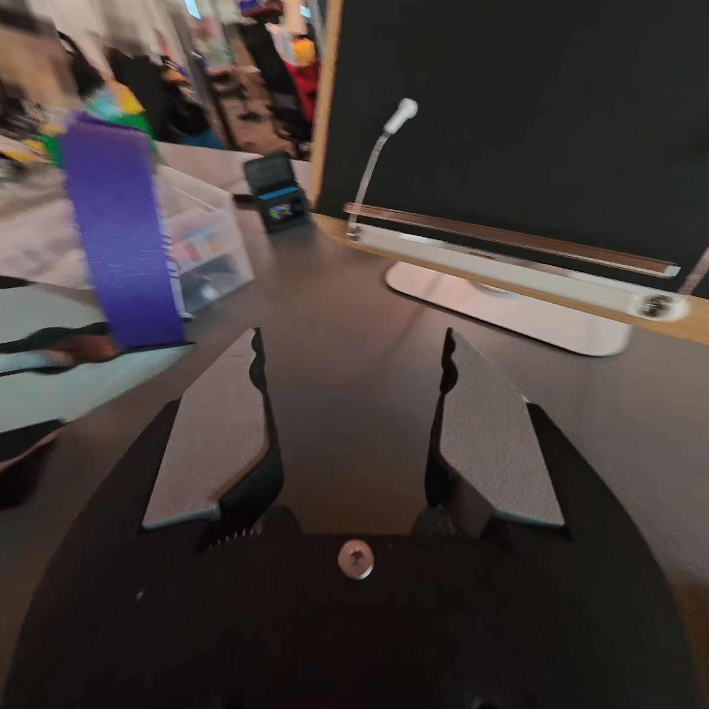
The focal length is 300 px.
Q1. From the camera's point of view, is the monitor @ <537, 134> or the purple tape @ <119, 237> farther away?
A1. The monitor.

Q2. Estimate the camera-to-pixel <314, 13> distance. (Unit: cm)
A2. 62.2 cm.

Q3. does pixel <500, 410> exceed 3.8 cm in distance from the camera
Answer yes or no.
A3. Yes.

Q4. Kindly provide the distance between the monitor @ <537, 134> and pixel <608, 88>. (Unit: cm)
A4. 3.3 cm.

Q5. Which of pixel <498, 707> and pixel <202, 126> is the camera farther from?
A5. Pixel <202, 126>.

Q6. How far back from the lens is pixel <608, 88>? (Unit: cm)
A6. 15.5 cm.

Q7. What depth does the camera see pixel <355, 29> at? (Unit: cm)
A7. 22.1 cm.

